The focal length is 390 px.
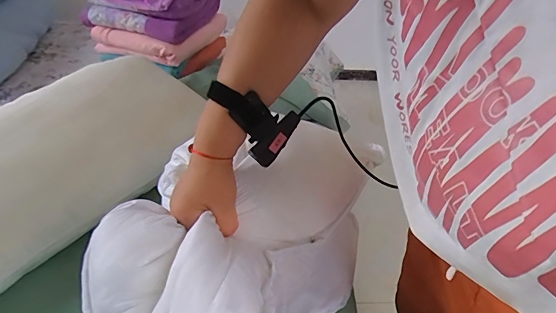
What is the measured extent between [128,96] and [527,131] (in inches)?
30.65

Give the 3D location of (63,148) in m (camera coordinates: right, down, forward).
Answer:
(-0.367, -0.013, 0.692)

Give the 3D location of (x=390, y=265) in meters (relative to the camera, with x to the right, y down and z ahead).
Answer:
(0.382, 0.372, 1.289)

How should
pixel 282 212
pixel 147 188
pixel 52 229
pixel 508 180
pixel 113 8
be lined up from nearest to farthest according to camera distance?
pixel 508 180 < pixel 282 212 < pixel 52 229 < pixel 147 188 < pixel 113 8

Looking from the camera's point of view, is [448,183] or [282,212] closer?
[448,183]

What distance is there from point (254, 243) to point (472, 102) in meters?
0.30

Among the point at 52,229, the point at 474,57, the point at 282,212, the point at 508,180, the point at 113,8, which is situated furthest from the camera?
the point at 113,8

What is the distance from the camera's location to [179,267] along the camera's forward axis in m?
0.37

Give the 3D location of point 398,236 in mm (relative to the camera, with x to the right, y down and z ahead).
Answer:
(424, 282, 1340)

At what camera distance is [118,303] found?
37.7 cm

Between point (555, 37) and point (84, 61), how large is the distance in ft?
4.53

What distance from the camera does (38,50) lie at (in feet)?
4.18

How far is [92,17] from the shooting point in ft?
3.53

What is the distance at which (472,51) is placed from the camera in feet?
0.69

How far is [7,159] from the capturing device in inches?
25.45

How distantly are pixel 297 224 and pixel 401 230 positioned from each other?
957mm

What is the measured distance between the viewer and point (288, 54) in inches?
16.00

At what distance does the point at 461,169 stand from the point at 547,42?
0.08 metres

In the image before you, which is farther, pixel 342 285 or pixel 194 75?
pixel 194 75

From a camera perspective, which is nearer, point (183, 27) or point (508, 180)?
point (508, 180)

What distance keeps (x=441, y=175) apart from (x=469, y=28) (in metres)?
0.08

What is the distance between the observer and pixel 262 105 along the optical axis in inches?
16.79

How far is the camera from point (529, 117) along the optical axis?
0.575 feet
